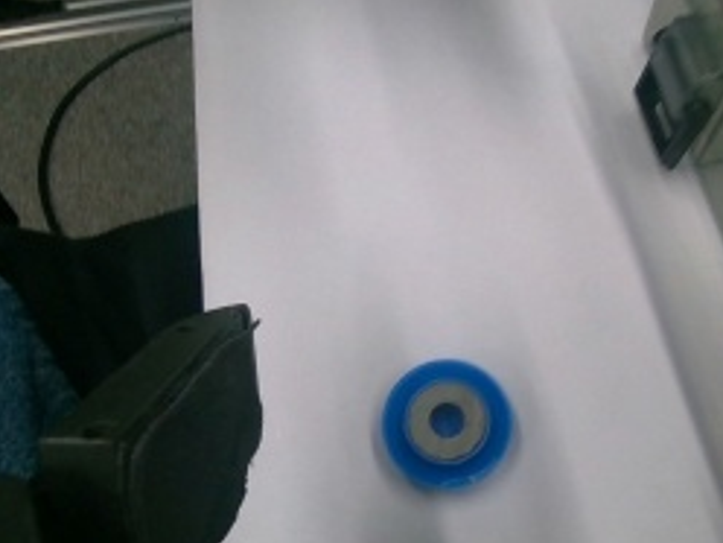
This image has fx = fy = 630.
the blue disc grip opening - 0.028 meters
